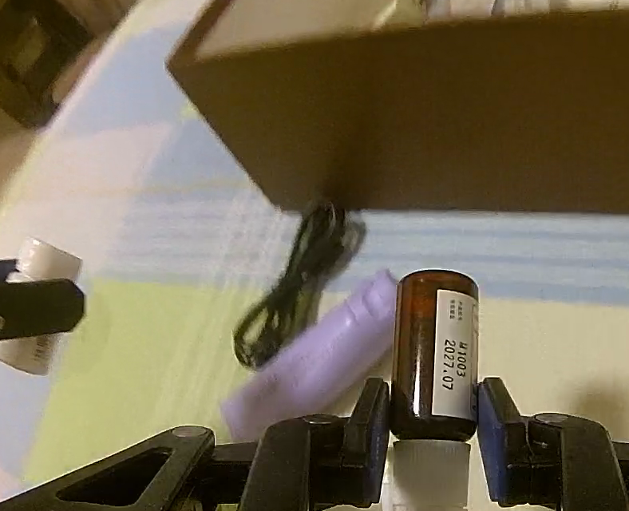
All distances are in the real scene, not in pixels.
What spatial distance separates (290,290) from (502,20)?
169 millimetres

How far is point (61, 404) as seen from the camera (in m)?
0.353

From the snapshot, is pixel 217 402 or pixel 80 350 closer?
pixel 217 402

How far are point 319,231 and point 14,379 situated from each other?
0.256m

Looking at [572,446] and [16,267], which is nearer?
[572,446]

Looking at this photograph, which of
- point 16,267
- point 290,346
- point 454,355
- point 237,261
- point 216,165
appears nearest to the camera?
point 454,355

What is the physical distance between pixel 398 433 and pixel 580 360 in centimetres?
13.3

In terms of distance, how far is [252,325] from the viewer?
29.6 cm

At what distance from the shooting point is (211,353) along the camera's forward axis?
0.321 m

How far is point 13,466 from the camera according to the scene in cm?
34.4

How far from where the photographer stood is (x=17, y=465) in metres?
0.343

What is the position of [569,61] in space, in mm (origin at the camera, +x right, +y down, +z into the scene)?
(87, -69, 186)

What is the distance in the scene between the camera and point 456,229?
0.290m

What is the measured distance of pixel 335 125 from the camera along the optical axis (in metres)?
0.267

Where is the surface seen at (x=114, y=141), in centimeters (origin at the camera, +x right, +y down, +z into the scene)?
(-17.8, -9.7, 49.9)

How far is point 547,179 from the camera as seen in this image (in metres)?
0.246

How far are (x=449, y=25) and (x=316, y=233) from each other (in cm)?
14.5

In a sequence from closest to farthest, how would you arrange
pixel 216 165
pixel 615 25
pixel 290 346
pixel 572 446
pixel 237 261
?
1. pixel 572 446
2. pixel 615 25
3. pixel 290 346
4. pixel 237 261
5. pixel 216 165

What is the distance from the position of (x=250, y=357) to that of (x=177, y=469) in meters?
0.212

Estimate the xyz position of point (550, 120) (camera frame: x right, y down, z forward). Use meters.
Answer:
(0.090, -0.053, 0.215)

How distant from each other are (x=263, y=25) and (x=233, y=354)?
0.608ft

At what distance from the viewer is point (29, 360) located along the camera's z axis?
0.664ft
